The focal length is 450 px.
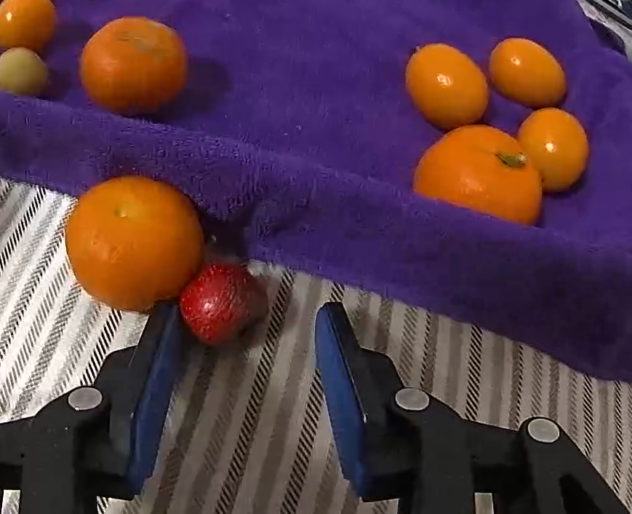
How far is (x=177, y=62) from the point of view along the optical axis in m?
0.147

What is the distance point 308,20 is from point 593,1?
21.6cm

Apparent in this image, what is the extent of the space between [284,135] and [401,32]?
0.333 ft

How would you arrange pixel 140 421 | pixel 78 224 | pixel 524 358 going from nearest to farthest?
pixel 140 421
pixel 78 224
pixel 524 358

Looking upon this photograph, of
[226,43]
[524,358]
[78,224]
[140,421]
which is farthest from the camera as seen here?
[226,43]

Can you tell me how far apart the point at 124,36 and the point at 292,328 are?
0.117m

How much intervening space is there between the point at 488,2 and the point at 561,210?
0.146m

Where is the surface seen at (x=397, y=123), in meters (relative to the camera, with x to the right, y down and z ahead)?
(0.033, -0.052, 0.172)

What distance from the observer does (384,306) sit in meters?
0.138

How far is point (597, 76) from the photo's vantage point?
17.3 centimetres

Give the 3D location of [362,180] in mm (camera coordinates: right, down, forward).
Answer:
(12, -19, 113)

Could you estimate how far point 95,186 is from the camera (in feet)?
0.379

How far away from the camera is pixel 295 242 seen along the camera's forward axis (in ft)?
0.421

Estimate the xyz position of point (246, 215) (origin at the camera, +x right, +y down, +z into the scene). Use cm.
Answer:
(-1.9, -1.1, 12.3)

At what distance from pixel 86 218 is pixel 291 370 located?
2.77 inches

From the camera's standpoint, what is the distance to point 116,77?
0.137 m

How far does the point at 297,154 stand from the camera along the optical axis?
15.7cm

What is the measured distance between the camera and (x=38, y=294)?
4.78 inches

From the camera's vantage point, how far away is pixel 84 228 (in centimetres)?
10.7

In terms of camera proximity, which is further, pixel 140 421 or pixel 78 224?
pixel 78 224

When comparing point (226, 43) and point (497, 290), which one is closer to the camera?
point (497, 290)

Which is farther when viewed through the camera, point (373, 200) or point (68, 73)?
point (68, 73)

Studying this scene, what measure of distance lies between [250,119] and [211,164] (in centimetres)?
5.8
